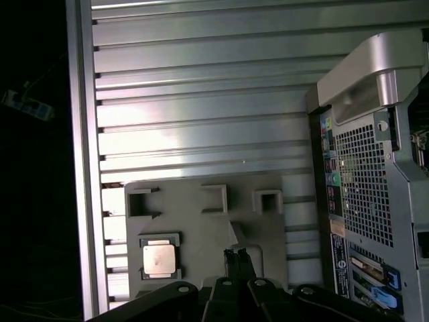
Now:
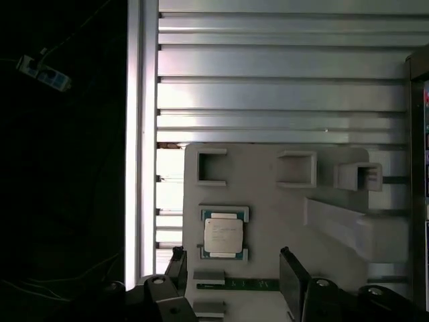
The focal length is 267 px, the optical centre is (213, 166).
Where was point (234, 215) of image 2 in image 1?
[167, 241]
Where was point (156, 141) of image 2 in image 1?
[101, 182]
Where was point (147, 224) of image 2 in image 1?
[99, 254]
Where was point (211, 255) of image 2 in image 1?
[150, 276]
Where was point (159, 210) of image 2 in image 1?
[110, 240]
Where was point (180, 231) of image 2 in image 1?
[126, 258]
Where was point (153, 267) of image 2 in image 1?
[106, 291]
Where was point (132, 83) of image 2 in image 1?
[77, 135]
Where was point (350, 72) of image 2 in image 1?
[260, 110]
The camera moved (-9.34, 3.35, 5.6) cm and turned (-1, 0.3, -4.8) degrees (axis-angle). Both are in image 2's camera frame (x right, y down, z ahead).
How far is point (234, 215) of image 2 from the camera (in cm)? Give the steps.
In image 1: (167, 241)
Lens distortion: small
With the camera's turn undone = (167, 241) rotated by (1, -0.3, 4.8) degrees = (160, 232)
Disparity in x = 160 - 234 = -74 px
Pixels from centre = 160 - 213 = -53 px
Depth = (focal length × move right - pixels from centre × move ahead) / disparity = (267 × (-9.34) - (-53) × 5.6) / (-74) = (-2493.78 - (-296.8)) / (-74) = -2196.98 / (-74) = 29.7 cm
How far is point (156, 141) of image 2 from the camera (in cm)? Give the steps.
In image 1: (101, 182)
Lens distortion: small
With the camera's turn undone = (101, 182) rotated by (1, -0.3, 4.8) degrees = (99, 168)
Disparity in x = 99 - 156 = -57 px
Pixels from centre = 99 - 213 = -114 px
Depth = (focal length × move right - pixels from centre × move ahead) / disparity = (267 × (-9.34) - (-114) × 5.6) / (-57) = (-2493.78 - (-638.4)) / (-57) = -1855.38 / (-57) = 32.6 cm
